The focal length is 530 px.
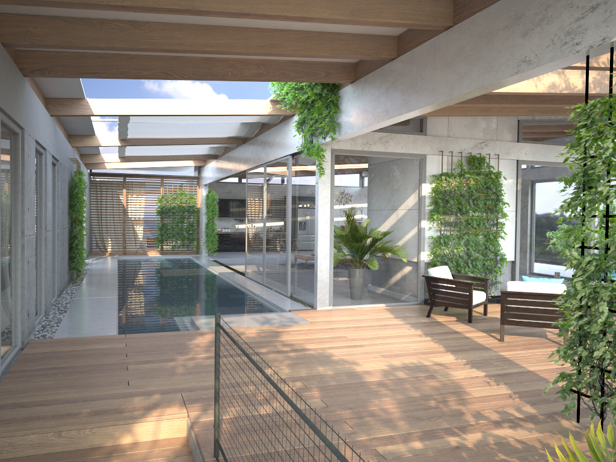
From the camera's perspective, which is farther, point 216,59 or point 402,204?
point 402,204

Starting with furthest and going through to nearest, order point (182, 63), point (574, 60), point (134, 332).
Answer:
point (134, 332) > point (182, 63) > point (574, 60)

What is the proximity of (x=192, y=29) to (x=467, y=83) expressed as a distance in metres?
2.83

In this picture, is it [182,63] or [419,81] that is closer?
[419,81]

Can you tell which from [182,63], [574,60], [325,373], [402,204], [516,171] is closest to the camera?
[574,60]

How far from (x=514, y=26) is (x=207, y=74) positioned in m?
3.79

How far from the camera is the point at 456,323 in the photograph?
7.73 m

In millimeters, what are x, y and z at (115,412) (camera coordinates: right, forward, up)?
(-1470, 4080, -1392)

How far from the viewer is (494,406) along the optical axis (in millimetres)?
4319

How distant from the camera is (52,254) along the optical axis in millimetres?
9220

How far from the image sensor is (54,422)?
12.7ft

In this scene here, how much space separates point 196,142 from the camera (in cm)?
1345

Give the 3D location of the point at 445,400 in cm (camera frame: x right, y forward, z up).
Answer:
(115, 446, -142)

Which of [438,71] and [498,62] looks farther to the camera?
[438,71]

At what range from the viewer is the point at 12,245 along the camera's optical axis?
18.8 ft

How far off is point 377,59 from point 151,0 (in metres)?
2.92

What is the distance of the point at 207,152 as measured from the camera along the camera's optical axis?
16.8 meters

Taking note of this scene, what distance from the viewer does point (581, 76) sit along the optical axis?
7.63 m

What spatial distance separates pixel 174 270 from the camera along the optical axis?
15.6 metres

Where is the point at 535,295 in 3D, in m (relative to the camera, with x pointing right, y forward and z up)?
(2.75, 6.46, -0.78)

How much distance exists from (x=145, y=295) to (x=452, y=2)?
26.1 ft

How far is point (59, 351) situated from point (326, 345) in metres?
2.99

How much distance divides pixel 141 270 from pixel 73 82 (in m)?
8.66
